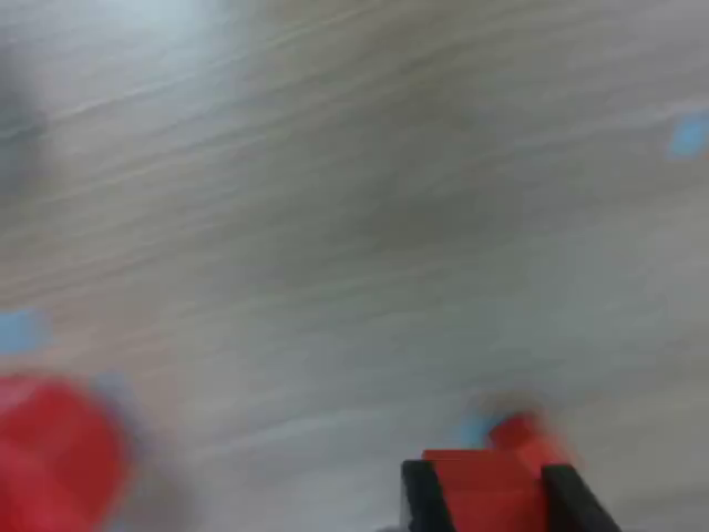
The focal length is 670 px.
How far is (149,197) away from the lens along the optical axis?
279 millimetres

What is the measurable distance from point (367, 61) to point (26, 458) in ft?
0.620

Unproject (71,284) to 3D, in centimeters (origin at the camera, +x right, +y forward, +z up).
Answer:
(-12.0, 29.1, -0.7)

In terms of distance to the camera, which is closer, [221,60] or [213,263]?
[221,60]

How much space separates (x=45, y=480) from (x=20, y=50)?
0.161 metres

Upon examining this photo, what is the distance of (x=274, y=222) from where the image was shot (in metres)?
0.280

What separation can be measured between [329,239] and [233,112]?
6.4 cm

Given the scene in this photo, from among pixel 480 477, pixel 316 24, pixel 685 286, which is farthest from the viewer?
pixel 685 286

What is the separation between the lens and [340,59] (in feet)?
0.857

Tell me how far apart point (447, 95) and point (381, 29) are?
35mm

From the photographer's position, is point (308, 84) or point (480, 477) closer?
point (480, 477)

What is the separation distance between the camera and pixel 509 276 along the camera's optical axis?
0.283 m

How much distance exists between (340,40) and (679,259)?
163 mm

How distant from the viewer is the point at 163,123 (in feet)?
0.886

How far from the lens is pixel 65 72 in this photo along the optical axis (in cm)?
26.6

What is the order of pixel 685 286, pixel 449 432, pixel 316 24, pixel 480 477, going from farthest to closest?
pixel 449 432 > pixel 685 286 > pixel 316 24 > pixel 480 477

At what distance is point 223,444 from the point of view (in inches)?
12.22

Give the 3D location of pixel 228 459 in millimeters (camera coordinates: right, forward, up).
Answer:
(-57, 312, -88)

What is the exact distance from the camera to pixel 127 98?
0.268 metres

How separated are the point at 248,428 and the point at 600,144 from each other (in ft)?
0.632

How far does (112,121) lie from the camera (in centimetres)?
27.0

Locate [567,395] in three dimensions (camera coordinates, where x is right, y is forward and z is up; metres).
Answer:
(0.094, 0.298, -0.055)
